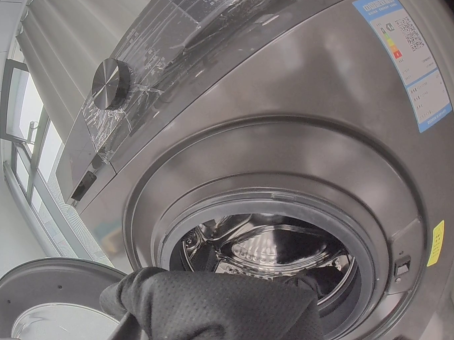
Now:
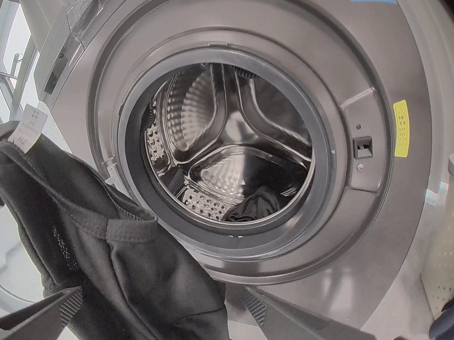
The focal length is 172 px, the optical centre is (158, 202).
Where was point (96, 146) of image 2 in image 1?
[132, 253]
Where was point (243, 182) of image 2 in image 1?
[276, 254]
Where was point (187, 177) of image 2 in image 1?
[218, 252]
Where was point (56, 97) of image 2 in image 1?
[85, 205]
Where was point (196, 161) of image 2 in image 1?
[227, 238]
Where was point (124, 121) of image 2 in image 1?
[169, 247]
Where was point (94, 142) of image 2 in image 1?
[130, 250]
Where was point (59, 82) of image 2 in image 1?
[89, 194]
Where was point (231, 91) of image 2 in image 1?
hidden
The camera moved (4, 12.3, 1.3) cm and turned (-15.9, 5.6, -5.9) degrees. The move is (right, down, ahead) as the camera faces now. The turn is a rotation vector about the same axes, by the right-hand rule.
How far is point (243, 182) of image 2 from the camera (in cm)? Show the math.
Match in image 1: (276, 254)
Lens distortion: too large to triangulate
Estimated depth ≈ 52.5 cm
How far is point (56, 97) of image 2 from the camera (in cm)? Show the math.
Match in image 1: (85, 205)
Lens distortion: too large to triangulate
Estimated depth ≈ 30.0 cm
